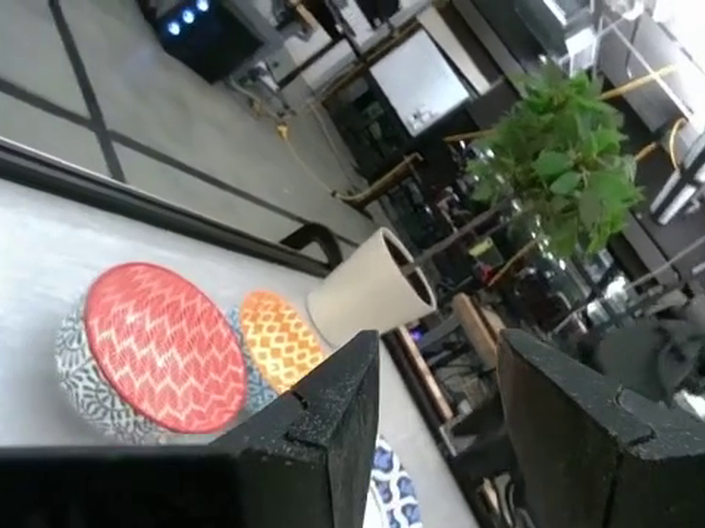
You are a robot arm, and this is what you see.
Operator: in the picture how much farther away pixel x=159, y=206 is than pixel x=182, y=404
Answer in inches.
Robot: The camera's distance to pixel x=159, y=206 is greater than its distance to pixel x=182, y=404 by 5.9 inches.
Operator: Does pixel x=190, y=191 lie farther from the camera than pixel x=159, y=47? Reply YES or NO.
Robot: NO
Operator: Estimate the true distance between pixel x=182, y=404 and pixel x=351, y=47. Answer in inches.
Robot: The distance from pixel x=182, y=404 to pixel x=351, y=47 is 154.7 inches.
Operator: So how far away from us is pixel x=351, y=47 in this picture? Answer in inches.
Robot: From where the picture was taken, pixel x=351, y=47 is about 149.5 inches away.
Operator: Camera distance of pixel x=156, y=304? Answer in inches.
Robot: The distance from the camera to pixel x=156, y=304 is 13.0 inches.
Operator: Distance from pixel x=156, y=304 to pixel x=247, y=255? Answer in inches.
Robot: The estimated distance from pixel x=156, y=304 to pixel x=247, y=255 is 10.2 inches.
Operator: Depth reading at pixel x=247, y=255? Answer in inches.
Robot: From the look of it, pixel x=247, y=255 is 23.1 inches from the camera.
Operator: how far is pixel x=159, y=206 from pixel x=190, y=191 in real life
Answer in inches.
Robot: Measured point to point, pixel x=190, y=191 and pixel x=159, y=206 are 69.6 inches apart.
